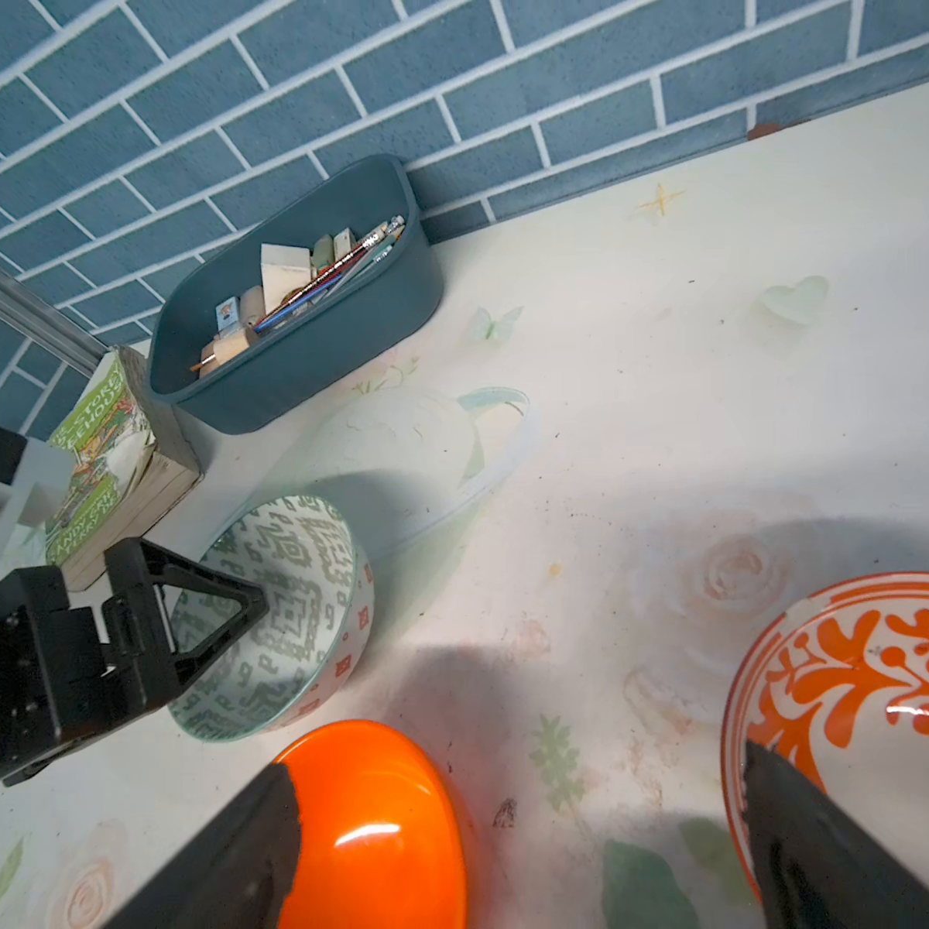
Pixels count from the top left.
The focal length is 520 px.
Which is closer, the white lattice bowl at pixel (287, 546) or the plain orange bowl at pixel (380, 872), to the gripper fingertips?
=> the plain orange bowl
